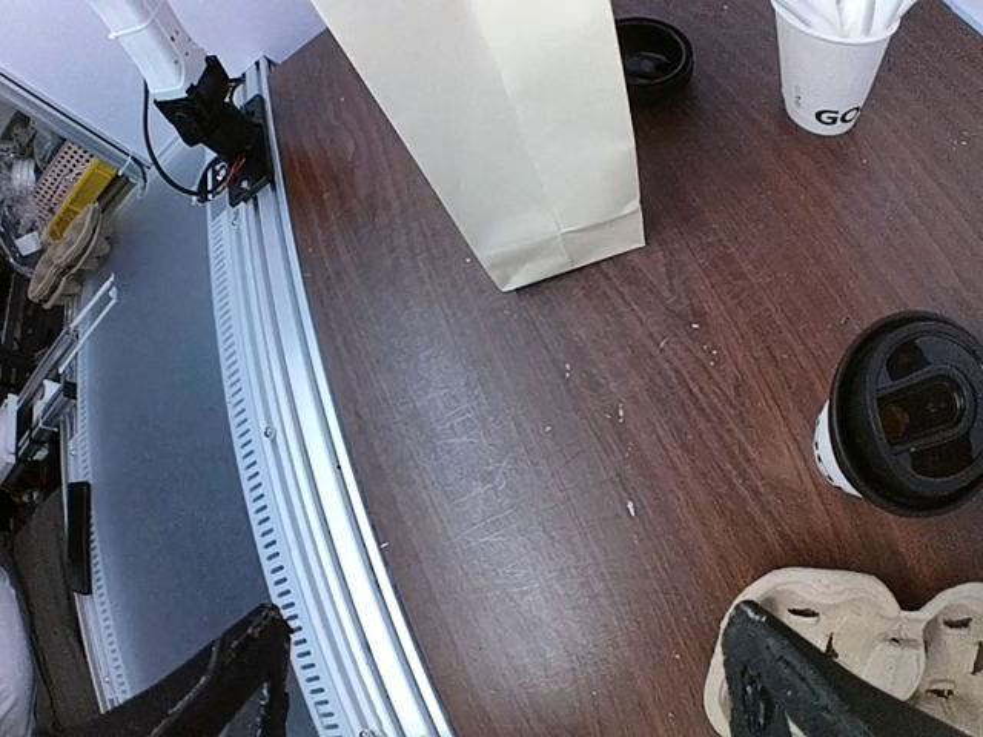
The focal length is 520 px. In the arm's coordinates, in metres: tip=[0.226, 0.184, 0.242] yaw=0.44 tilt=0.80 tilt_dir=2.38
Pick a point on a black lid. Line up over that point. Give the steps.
Black lid: at (906, 403)
Spot straight below the gripper: (641, 559)
Gap right in the image ~ 0.131 m
Gap up in the image ~ 0.057 m
Image right, in the arm's axes = (cos(yaw), sin(yaw)) = (cos(0.44), sin(0.44)) = (0.905, 0.426)
Image up, in the arm's axes = (-sin(yaw), cos(yaw)) = (-0.426, 0.905)
Move = gap right * image right + gap up * image up = 0.131 * (0.905, 0.426) + 0.057 * (-0.426, 0.905) = (0.094, 0.107) m
Target = tip + move = (0.226, 0.184) + (0.094, 0.107) = (0.320, 0.291) m
Length of the move = sqrt(0.094**2 + 0.107**2) = 0.142 m
Lined up already (within 0.02 m)? 0.142 >= 0.02, so no
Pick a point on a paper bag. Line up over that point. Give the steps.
Paper bag: at (503, 95)
Spot straight below the gripper: (641, 559)
Gap right in the image ~ -0.019 m
Gap up in the image ~ 0.206 m
Image right, in the arm's axes = (cos(yaw), sin(yaw)) = (cos(0.44), sin(0.44)) = (0.905, 0.426)
Image up, in the arm's axes = (-sin(yaw), cos(yaw)) = (-0.426, 0.905)
Move = gap right * image right + gap up * image up = -0.019 * (0.905, 0.426) + 0.206 * (-0.426, 0.905) = (-0.105, 0.178) m
Target = tip + move = (0.226, 0.184) + (-0.105, 0.178) = (0.121, 0.362) m
Length of the move = sqrt((-0.105)**2 + 0.178**2) = 0.207 m
Lined up already (within 0.02 m)? 0.207 >= 0.02, so no
